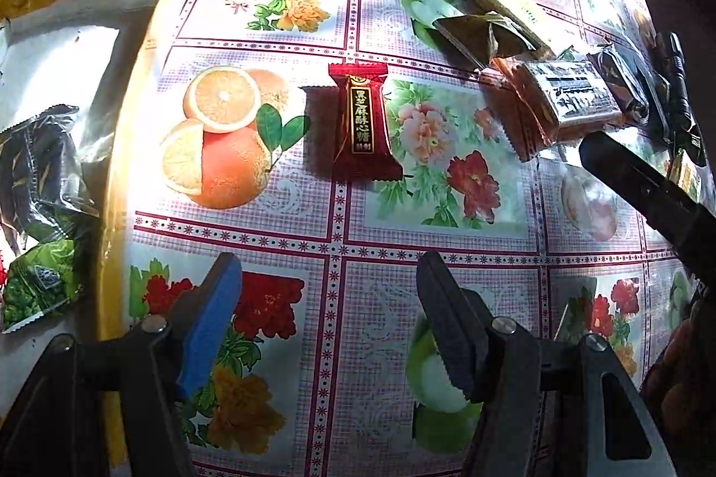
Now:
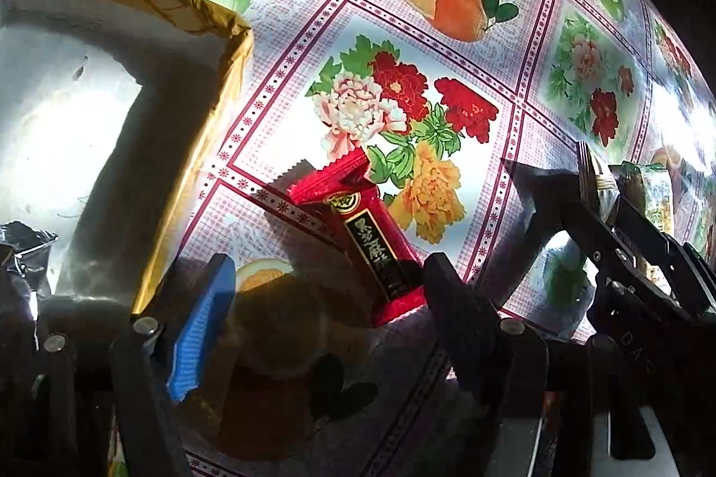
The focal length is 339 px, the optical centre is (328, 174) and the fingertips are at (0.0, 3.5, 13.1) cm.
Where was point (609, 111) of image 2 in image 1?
out of view
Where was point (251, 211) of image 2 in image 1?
[194, 50]
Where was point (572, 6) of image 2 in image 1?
out of view
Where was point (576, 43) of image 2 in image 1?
out of view
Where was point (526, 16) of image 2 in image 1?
out of view
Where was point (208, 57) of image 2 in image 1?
out of view
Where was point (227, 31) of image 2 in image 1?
out of view
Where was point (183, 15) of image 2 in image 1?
out of view
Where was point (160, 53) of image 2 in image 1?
[125, 11]
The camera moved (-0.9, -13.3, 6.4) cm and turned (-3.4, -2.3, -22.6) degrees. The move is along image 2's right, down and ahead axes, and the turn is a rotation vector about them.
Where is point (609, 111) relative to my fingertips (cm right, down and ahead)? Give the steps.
Match in image 1: out of view, so can't triangulate
Depth by eye ≈ 18.2 cm
Right of the camera ≈ 20.7 cm
Down from the camera ≈ -4.6 cm
Offset = (right, down, depth) - fingertips = (20.7, -4.6, 18.2) - (0.0, 3.5, 13.1) = (20.7, -8.1, 5.1) cm
Between the fingers? no
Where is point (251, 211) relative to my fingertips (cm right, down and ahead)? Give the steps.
Match in image 1: (194, 50)
Lens distortion: too large to triangulate
Depth by eye ≈ 13.3 cm
Right of the camera = (x - centre x) · depth / focal length = (251 - 328) · 13.3 / 339 = -3.0 cm
Down from the camera = (y - centre y) · depth / focal length = (211 - 174) · 13.3 / 339 = 1.5 cm
Offset = (right, down, depth) - fingertips = (-3.0, 1.5, 13.3) - (0.0, 3.5, 13.1) = (-3.0, -2.0, 0.2) cm
Between the fingers? no
